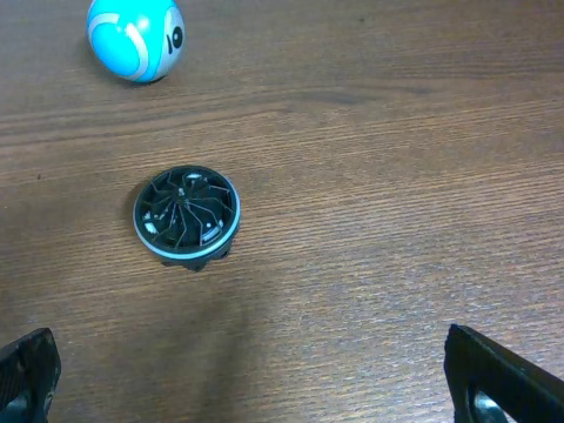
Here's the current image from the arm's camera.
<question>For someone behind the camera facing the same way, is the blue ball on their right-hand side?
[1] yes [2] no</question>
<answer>2</answer>
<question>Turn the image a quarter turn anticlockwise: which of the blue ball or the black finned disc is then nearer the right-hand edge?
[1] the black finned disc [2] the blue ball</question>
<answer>1</answer>
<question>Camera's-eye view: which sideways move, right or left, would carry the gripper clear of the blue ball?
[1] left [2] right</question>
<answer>2</answer>
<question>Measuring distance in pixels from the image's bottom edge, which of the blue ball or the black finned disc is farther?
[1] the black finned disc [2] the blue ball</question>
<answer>2</answer>
